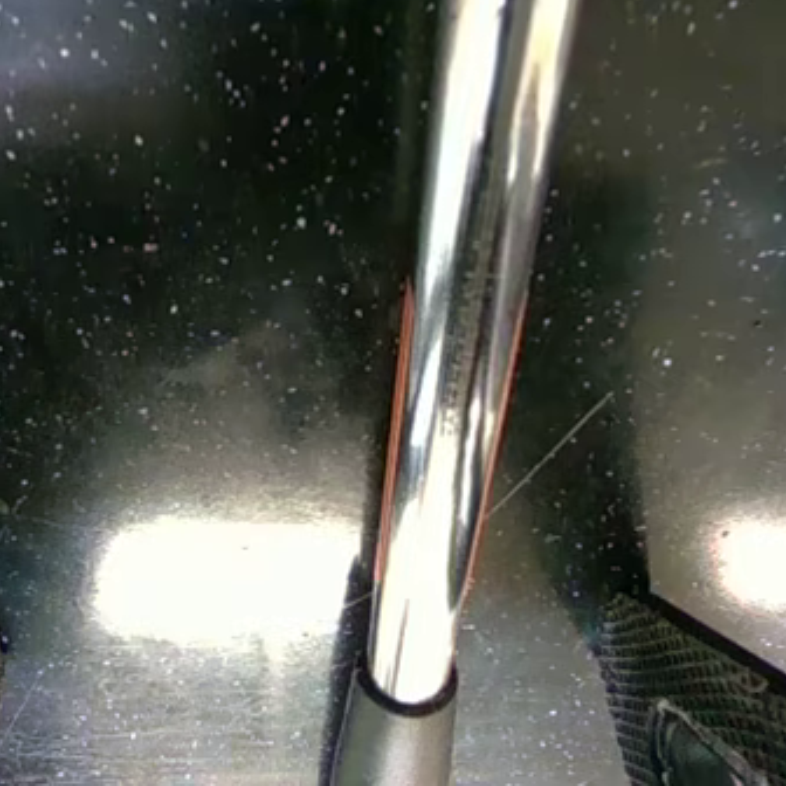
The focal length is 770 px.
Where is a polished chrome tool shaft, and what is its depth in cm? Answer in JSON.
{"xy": [459, 295], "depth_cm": 7.2}
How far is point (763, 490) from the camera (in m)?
0.090
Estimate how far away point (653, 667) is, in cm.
8.4
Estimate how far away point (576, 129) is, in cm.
6.9
